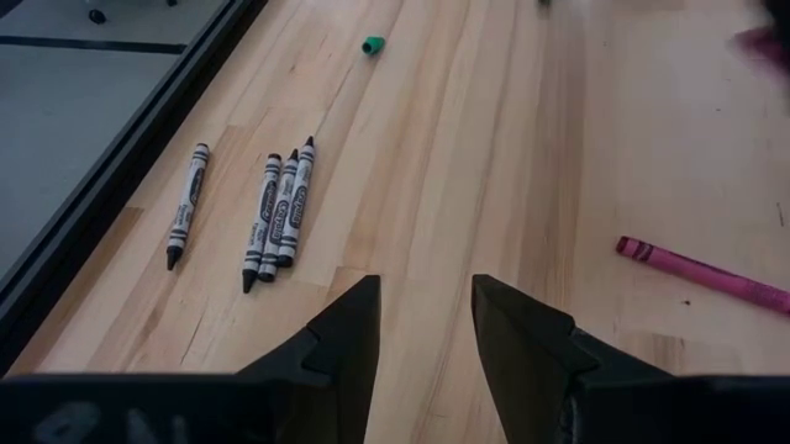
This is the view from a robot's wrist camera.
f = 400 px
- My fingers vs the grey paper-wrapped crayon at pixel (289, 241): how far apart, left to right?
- 2.7 in to the left
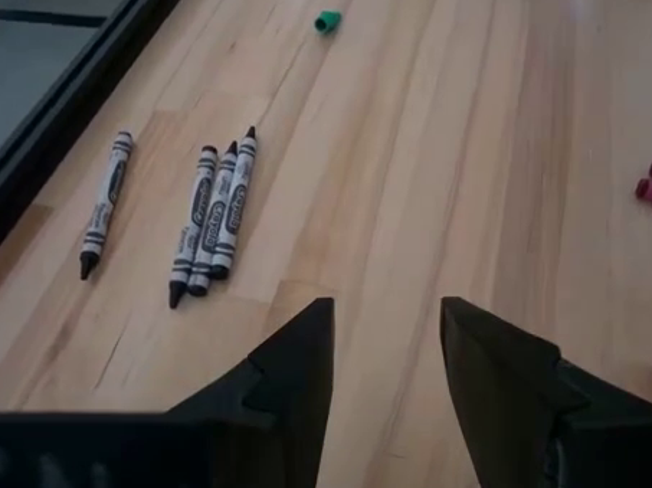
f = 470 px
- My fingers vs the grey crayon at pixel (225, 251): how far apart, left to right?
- 2.8 in to the left
